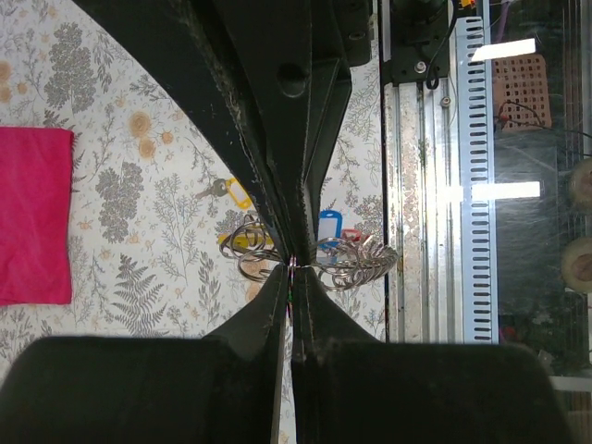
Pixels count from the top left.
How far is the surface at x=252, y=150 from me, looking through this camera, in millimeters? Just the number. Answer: 110
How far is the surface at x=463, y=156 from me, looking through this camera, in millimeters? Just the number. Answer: 447
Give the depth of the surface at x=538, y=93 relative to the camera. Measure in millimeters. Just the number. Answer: 428
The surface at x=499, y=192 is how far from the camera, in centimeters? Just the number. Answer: 44
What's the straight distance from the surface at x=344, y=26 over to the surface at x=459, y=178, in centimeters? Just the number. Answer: 38
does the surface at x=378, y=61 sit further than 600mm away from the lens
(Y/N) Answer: N
